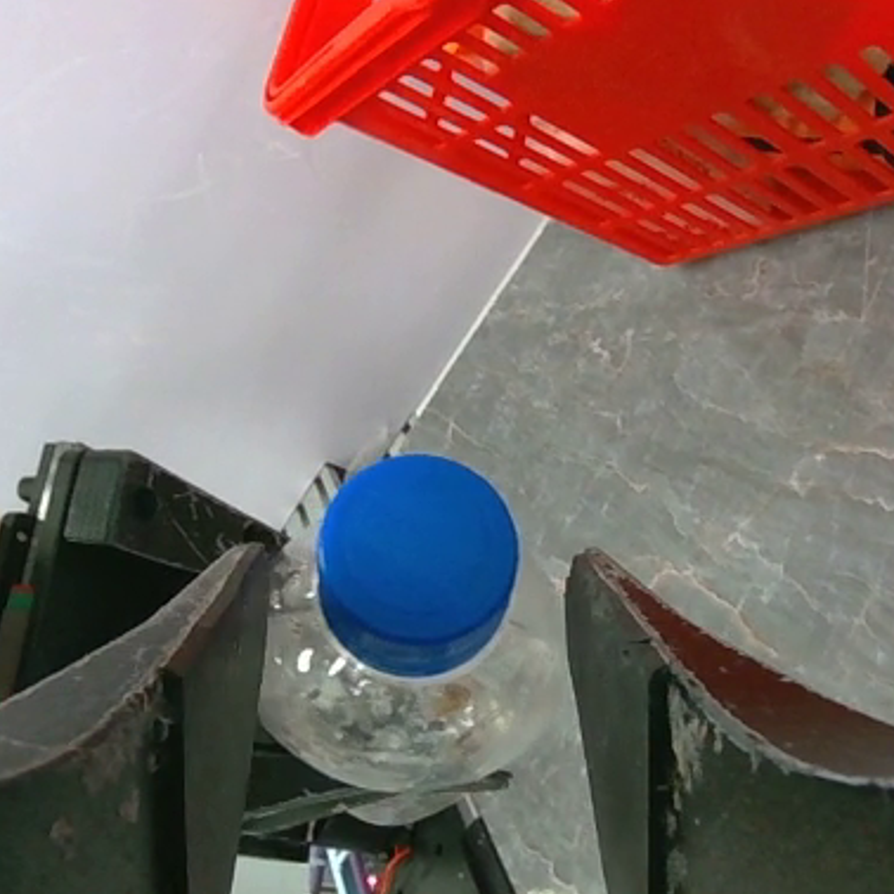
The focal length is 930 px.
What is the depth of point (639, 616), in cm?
11.2
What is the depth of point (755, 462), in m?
0.43
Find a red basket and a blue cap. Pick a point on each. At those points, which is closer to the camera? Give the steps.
Red basket: at (682, 79), depth ≈ 35.0 cm
Blue cap: at (419, 533), depth ≈ 13.4 cm
Compare the depths: 13.4 < 35.0
Answer: blue cap
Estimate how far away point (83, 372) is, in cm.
68.0
